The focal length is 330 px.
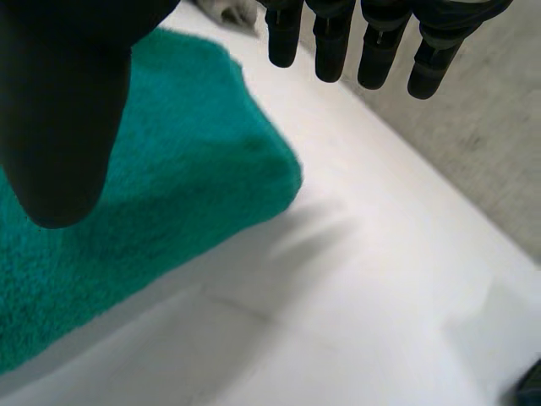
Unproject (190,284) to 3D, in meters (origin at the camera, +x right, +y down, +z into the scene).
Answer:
(-0.042, 0.046, 0.180)

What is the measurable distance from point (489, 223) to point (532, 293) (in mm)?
139

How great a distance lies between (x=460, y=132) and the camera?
0.544 metres

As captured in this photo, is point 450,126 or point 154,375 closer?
point 154,375

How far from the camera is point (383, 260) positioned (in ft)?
0.944

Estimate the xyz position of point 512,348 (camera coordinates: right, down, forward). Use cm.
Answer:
(22.2, 13.4, 29.9)

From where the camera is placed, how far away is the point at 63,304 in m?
0.138

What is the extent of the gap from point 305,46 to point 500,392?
25.51 inches

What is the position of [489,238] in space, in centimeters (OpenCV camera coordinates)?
(32.1, 5.6, 47.6)

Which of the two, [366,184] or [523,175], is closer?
[366,184]

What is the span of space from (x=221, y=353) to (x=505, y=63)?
1.872ft

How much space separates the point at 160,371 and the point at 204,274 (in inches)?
2.21

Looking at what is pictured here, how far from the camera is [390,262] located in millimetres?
292

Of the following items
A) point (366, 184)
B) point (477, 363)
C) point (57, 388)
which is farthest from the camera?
point (366, 184)

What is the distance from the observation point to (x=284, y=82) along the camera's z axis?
18.59 inches

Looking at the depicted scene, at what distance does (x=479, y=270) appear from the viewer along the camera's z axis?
38.0cm

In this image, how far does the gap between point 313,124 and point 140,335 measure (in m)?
0.330

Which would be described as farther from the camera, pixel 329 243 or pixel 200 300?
pixel 329 243

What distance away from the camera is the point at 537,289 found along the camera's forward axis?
0.435 metres

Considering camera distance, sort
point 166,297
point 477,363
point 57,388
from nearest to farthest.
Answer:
point 57,388 → point 166,297 → point 477,363

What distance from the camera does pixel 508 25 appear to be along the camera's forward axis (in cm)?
47.9

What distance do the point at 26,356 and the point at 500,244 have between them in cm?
56.6

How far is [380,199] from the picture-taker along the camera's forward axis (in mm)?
370
